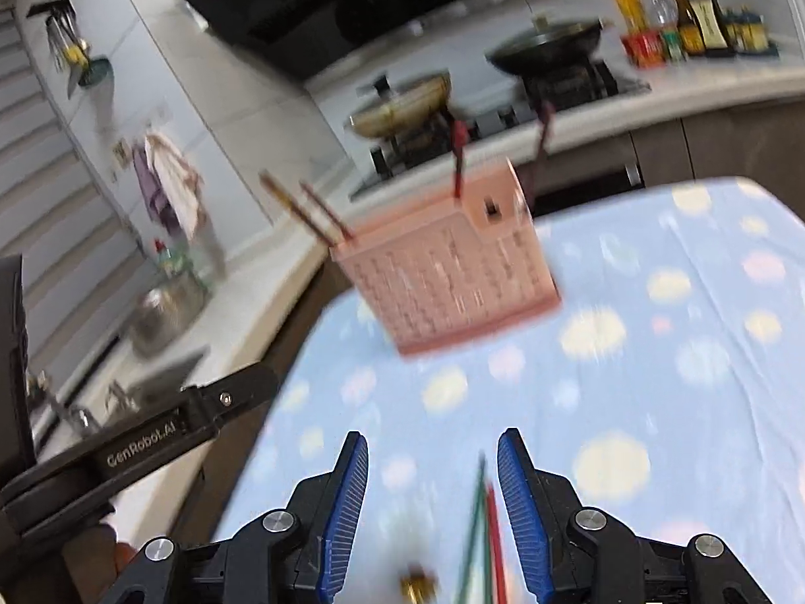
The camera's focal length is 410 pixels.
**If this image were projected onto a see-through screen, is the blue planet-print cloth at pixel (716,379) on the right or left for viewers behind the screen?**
left

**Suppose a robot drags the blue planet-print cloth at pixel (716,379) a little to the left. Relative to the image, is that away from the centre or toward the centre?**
toward the centre

